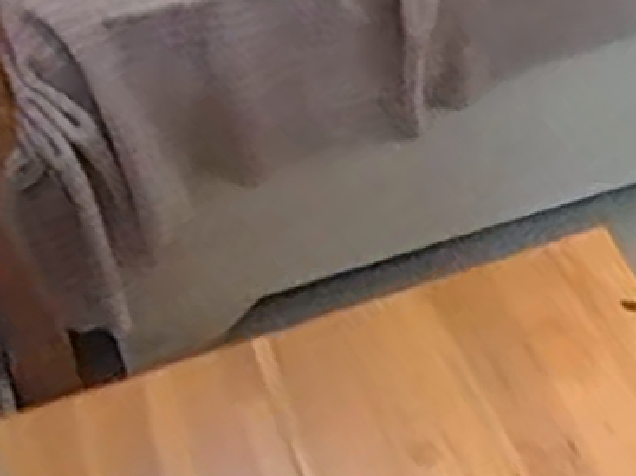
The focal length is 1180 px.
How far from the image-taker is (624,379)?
0.614 meters

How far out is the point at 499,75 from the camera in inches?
41.83

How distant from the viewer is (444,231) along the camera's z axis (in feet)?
4.288

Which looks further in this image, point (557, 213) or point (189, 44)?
point (557, 213)

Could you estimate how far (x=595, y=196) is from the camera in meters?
1.345

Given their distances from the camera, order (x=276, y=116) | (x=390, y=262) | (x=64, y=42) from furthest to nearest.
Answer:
(x=390, y=262)
(x=276, y=116)
(x=64, y=42)

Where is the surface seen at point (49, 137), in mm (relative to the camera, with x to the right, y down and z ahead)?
(-211, -79, 948)

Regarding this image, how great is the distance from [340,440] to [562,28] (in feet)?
1.902

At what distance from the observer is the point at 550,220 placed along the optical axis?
1355mm

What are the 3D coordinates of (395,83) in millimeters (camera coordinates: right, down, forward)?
(68, -134, 1023)

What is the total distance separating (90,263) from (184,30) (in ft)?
0.775

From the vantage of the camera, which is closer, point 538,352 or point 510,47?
point 538,352

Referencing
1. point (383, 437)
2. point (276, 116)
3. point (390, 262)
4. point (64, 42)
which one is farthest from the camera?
point (390, 262)

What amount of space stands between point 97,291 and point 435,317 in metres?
0.504

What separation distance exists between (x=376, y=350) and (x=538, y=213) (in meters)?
0.751

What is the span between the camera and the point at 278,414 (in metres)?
0.606

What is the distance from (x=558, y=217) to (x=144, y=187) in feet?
1.795

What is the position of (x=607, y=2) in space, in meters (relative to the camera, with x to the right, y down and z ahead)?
(0.261, -0.213, 1.051)

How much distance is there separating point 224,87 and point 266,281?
317mm

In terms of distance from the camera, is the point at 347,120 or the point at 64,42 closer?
the point at 64,42

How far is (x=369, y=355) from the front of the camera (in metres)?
0.624

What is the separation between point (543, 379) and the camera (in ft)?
2.035

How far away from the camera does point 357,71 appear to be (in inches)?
39.37
